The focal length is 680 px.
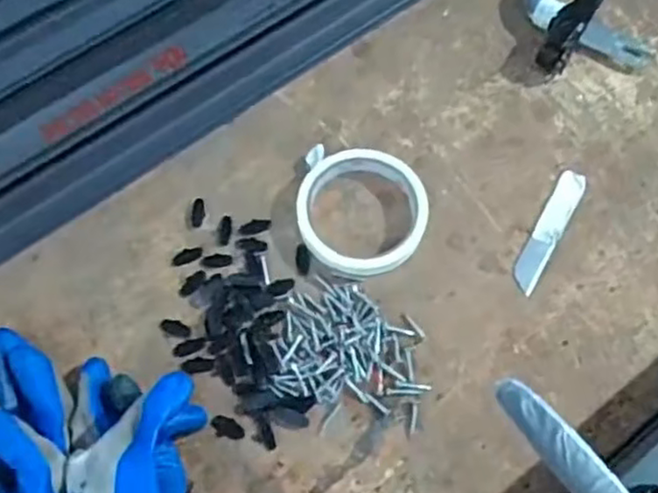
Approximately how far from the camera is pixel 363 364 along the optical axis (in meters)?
0.468

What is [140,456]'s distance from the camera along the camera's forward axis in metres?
0.377

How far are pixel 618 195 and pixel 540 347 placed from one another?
0.138 m

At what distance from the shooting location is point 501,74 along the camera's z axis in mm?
554

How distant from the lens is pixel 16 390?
0.414 m

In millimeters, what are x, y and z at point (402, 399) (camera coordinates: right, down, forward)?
(50, 105, 464)

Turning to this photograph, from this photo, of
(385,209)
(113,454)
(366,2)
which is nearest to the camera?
(113,454)

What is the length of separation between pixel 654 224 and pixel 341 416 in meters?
0.277

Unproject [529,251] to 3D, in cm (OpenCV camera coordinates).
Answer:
(14.9, 0.4, 50.4)

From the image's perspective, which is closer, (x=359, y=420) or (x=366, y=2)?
(x=359, y=420)

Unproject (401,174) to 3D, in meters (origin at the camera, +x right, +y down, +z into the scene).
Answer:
(0.053, -0.053, 0.504)

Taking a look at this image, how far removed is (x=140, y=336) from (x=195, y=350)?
0.130 feet

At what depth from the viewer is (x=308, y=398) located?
461mm

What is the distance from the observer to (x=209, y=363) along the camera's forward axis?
46.9cm

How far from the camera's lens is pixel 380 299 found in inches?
19.16

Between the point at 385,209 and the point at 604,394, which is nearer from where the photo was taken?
the point at 604,394

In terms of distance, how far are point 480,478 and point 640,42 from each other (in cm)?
37.9

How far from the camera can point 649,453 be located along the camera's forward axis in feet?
1.296

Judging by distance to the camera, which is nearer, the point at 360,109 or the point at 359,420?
the point at 359,420

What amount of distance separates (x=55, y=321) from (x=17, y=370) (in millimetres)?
62

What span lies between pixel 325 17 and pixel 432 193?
0.180m

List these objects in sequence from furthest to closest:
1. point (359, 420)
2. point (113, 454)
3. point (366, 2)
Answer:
point (366, 2)
point (359, 420)
point (113, 454)

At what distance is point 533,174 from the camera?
1.722 ft
